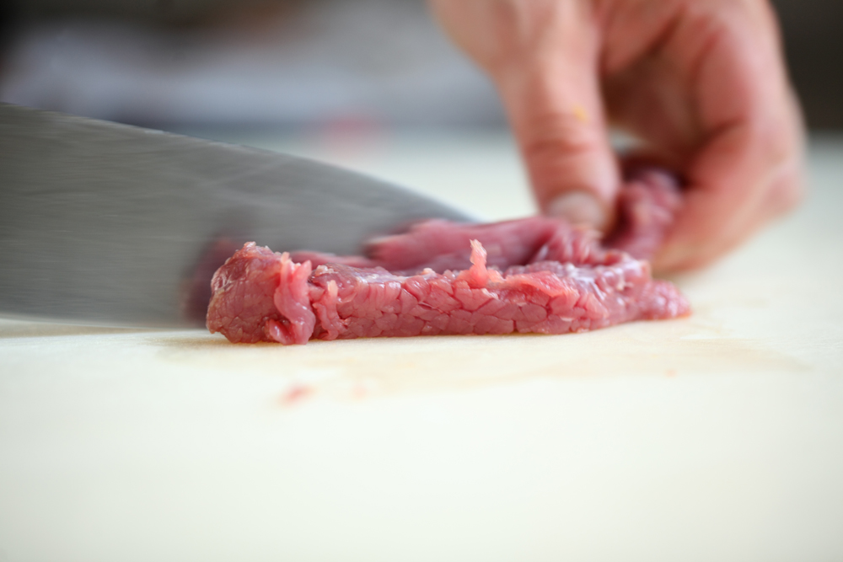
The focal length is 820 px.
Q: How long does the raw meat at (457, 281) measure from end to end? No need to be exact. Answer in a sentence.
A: In real life, the raw meat at (457, 281) is about 12 cm long.
